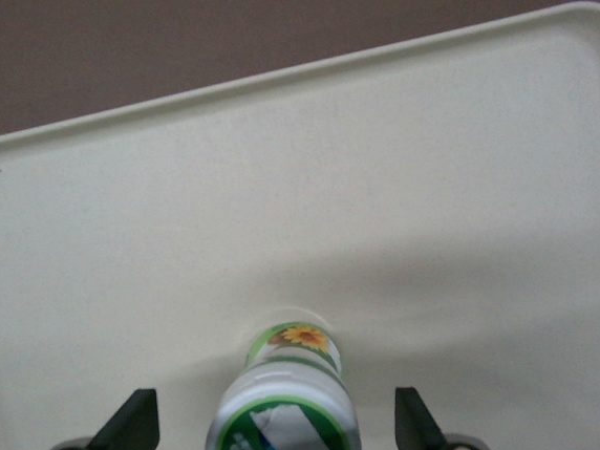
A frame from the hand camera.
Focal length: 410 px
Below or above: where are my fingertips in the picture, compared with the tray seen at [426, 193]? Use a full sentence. The fingertips appear below the tray seen at [426, 193] in the picture.
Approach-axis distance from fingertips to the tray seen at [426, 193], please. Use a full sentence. The approach-axis offset between the TCP and the tray seen at [426, 193] is 2.6 inches.
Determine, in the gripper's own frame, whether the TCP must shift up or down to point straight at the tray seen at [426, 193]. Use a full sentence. In the end effector's frame, pointing straight at the tray seen at [426, 193] requires the gripper to move up.
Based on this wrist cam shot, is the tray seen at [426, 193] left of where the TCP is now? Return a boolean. false
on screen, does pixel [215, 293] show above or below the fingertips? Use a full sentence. In the picture, pixel [215, 293] is above the fingertips.
